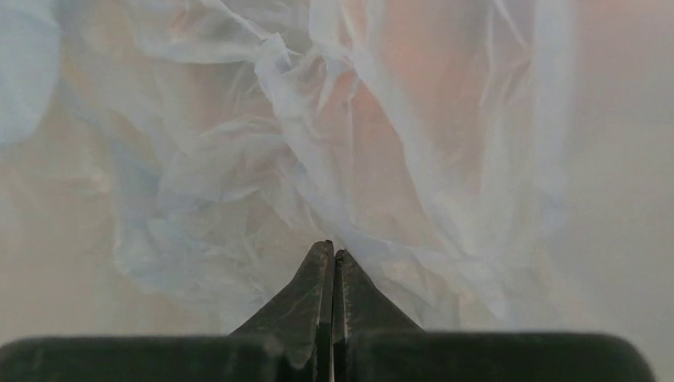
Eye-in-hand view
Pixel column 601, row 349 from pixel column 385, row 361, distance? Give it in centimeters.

1.6 cm

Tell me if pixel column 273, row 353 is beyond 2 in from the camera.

no

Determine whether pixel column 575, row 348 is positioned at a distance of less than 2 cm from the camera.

no

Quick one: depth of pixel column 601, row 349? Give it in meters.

0.033 m

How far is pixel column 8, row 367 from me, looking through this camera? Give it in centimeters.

3.3 cm

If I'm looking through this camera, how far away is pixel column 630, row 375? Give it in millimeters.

32 mm

